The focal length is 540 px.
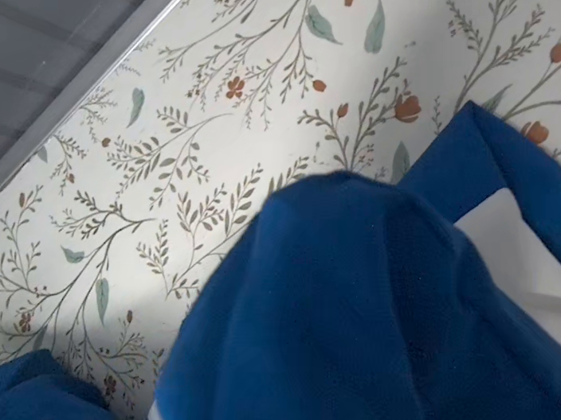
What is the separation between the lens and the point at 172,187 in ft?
1.332

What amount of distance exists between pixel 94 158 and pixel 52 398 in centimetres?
16.6

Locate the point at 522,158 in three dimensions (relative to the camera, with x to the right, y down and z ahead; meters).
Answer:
(0.119, -0.025, 0.248)

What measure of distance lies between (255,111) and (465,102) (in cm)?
14.3

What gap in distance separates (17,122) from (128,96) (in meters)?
0.135

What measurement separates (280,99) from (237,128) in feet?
0.121

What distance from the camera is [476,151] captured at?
0.258 meters

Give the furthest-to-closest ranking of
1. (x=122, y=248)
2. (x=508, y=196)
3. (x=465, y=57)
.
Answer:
(x=122, y=248) > (x=465, y=57) > (x=508, y=196)

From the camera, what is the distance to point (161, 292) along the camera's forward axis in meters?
0.402

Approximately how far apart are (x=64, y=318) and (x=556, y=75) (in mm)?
388

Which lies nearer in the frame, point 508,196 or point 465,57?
point 508,196

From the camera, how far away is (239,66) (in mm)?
381

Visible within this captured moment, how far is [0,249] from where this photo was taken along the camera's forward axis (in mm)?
517

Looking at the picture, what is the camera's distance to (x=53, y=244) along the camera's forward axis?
1.562 ft

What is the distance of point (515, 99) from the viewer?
0.864 feet

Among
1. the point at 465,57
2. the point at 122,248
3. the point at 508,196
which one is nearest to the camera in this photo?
the point at 508,196

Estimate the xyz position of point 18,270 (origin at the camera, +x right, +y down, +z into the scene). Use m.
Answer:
(-0.200, 0.048, 0.498)

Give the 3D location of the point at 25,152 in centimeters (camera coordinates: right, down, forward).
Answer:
(-20.4, -4.2, 53.1)

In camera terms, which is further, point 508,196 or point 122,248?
point 122,248

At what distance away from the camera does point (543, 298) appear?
220 mm

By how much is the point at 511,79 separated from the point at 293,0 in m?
0.155

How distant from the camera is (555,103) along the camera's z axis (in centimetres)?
25.0
